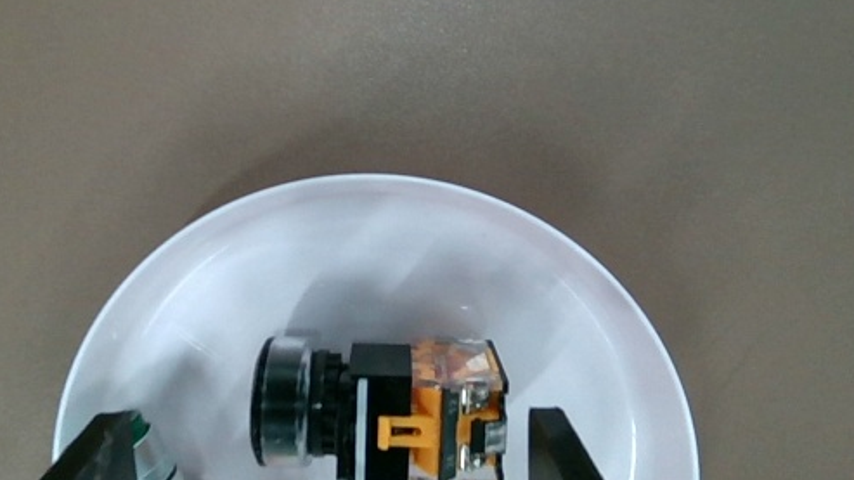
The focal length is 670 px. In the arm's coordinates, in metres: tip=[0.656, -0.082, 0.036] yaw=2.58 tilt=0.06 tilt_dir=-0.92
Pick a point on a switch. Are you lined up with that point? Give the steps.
Switch: pixel (380, 409)
Where the gripper would land: (337, 396)
Offset right in the picture ≈ 0.012 m
Offset up in the picture ≈ -0.002 m
Picture right, in the arm's axes = (cos(yaw), sin(yaw)) = (cos(2.58), sin(2.58)) = (-0.846, 0.533)
Picture up, in the arm's axes = (-sin(yaw), cos(yaw)) = (-0.533, -0.846)
Move = offset right × picture right + offset up × picture up = 0.012 × (-0.846, 0.533) + (-0.002) × (-0.533, -0.846) = (-0.009, 0.008) m
New position = tip + move = (0.656, -0.082) + (-0.009, 0.008) = (0.647, -0.074) m
Length of the move = √((-0.009)² + 0.008²) = 0.012 m
Lined up (within 0.02 m)? 0.012 < 0.02, so yes
